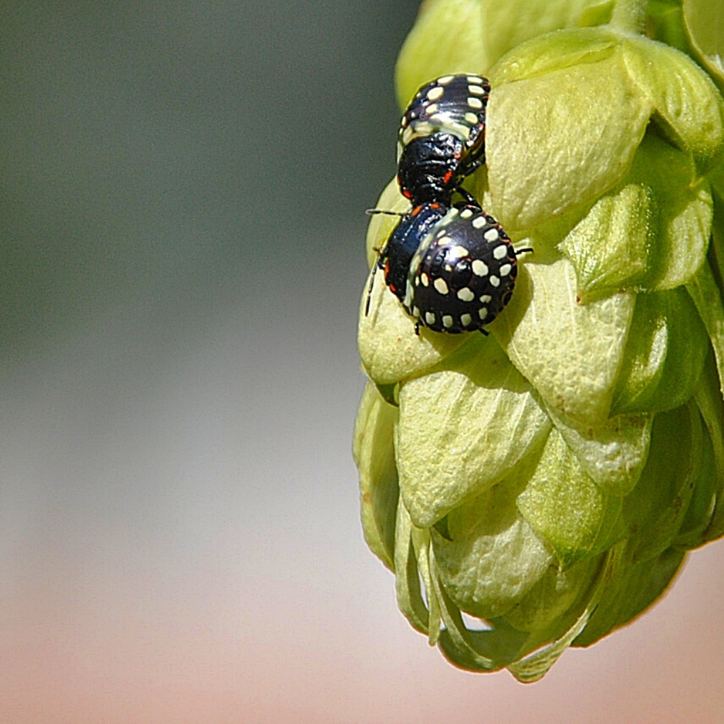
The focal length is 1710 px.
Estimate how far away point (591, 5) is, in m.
0.095
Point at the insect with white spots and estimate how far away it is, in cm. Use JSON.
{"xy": [448, 266], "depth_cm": 9.3}
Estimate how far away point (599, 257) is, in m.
0.082
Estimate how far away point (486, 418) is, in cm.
8.5
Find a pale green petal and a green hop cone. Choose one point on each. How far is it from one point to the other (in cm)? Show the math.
Pale green petal: at (723, 408), depth ~ 8.7 cm
Green hop cone: at (570, 357), depth ~ 8.2 cm
Difference in the image plane ~ 0.9 cm
Depth difference = 8.7 - 8.2 = 0.5 cm
Straight-line distance = sqrt(difference in the image plane**2 + depth difference**2) = sqrt(0.9**2 + 0.5**2) = 1.0 cm
